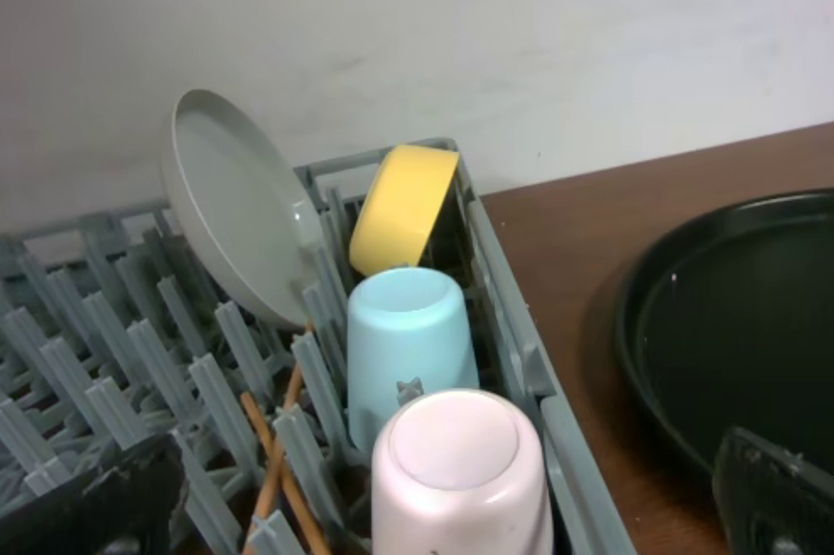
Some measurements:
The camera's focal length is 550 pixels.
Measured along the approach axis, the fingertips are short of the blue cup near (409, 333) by 13.8 centimetres.
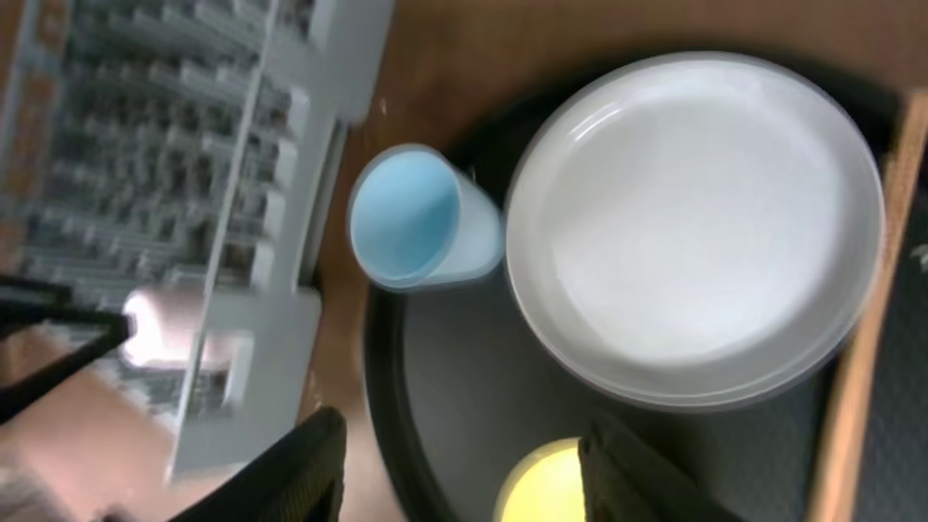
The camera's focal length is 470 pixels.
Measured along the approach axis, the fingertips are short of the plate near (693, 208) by 18.4 centimetres.
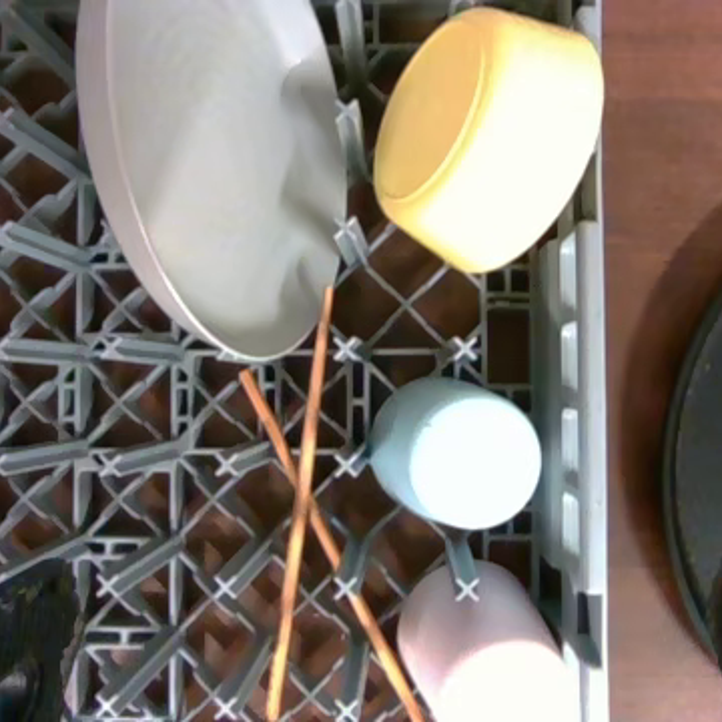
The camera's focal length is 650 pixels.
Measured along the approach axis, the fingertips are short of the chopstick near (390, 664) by 16.5 centimetres.
